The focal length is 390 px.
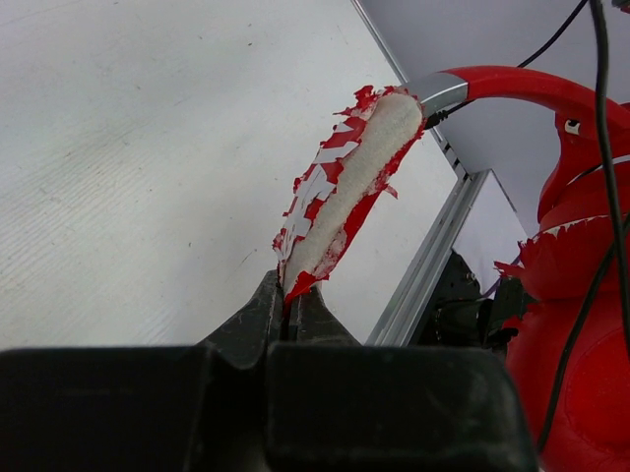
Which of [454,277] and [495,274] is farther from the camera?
[495,274]

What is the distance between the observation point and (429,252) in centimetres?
49.5

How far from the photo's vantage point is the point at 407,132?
0.335 feet

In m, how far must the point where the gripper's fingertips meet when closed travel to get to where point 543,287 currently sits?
0.098

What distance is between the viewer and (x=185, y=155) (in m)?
0.312

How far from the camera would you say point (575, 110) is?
0.414 feet

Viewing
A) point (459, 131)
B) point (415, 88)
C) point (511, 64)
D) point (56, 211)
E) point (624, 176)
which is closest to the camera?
point (415, 88)

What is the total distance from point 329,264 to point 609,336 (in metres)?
0.113

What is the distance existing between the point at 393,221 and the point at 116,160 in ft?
1.000

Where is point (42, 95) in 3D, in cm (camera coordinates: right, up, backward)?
(-17.7, 9.6, -25.6)

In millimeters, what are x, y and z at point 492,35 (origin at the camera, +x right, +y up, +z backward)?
(240, 265, -496)

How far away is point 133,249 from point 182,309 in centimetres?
5.7

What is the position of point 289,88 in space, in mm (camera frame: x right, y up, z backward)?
(-18, 154, -395)

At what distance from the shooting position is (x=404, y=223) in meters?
0.474

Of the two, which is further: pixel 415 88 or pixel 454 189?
pixel 454 189

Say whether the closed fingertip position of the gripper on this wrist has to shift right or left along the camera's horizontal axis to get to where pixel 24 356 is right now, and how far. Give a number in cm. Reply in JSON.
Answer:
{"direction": "left", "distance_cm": 2.0}

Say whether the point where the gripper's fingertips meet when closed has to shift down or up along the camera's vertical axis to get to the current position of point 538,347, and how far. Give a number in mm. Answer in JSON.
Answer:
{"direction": "down", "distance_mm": 27}

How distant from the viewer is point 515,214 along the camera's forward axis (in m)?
0.660

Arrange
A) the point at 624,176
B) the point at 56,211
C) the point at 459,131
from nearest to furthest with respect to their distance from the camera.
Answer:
the point at 624,176, the point at 56,211, the point at 459,131

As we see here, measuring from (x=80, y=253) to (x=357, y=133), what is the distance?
0.737 ft

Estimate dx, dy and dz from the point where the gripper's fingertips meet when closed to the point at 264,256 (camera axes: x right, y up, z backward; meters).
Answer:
(-0.033, 0.002, -0.193)

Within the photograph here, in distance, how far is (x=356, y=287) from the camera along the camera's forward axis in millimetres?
406

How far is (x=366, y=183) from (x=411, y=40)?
1.757 ft

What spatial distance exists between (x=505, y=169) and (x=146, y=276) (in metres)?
0.567

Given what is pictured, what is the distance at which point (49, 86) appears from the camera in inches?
10.20

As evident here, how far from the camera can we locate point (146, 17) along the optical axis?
1.018 ft

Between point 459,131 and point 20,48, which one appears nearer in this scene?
point 20,48
